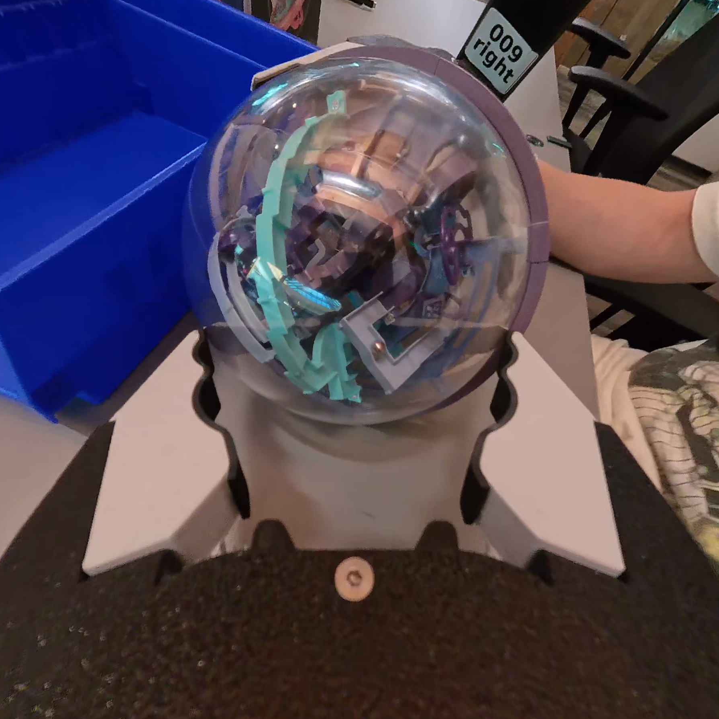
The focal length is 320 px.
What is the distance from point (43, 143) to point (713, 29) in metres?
1.563

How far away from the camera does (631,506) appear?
0.214 ft

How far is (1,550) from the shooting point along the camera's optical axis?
0.140 meters

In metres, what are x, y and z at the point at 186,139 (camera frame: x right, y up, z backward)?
(-0.168, 0.214, -0.310)

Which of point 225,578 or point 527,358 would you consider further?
point 527,358

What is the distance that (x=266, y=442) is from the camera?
0.621 feet

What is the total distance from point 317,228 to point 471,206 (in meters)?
0.057

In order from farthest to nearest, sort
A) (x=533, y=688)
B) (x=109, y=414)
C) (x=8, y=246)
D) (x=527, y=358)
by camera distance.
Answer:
(x=8, y=246), (x=109, y=414), (x=527, y=358), (x=533, y=688)

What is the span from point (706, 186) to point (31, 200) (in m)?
0.571

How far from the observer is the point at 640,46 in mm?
3256

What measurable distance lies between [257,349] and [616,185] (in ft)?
1.262

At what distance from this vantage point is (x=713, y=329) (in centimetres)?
42.6

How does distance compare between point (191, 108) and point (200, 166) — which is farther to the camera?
point (191, 108)

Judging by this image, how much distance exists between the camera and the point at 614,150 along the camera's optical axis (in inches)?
39.08

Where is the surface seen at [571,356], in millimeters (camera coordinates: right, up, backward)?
(188, 3, -289)

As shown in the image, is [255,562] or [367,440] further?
[367,440]

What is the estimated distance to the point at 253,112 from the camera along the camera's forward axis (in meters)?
0.115

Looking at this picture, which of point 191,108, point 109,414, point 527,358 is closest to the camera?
point 527,358

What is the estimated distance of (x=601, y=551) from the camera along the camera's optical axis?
58 millimetres

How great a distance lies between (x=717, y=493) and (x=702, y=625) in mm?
280

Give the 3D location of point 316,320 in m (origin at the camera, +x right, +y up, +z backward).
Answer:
(-0.015, 0.014, -0.112)

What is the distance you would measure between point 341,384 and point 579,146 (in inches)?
59.04

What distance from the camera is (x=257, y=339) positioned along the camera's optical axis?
11.5 centimetres
